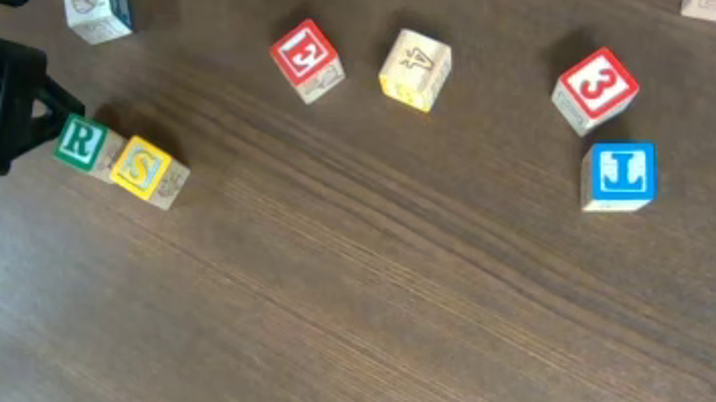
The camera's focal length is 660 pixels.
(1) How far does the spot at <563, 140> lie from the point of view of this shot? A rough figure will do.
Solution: 391mm.
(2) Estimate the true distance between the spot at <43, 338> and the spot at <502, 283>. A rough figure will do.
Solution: 291mm.
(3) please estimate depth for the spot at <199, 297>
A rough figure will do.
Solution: 400mm.
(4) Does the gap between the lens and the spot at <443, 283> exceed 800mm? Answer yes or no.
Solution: No.
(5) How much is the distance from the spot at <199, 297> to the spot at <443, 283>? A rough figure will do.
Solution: 150mm.
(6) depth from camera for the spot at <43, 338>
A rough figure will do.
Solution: 408mm.
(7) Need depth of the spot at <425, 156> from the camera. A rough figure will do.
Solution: 399mm.
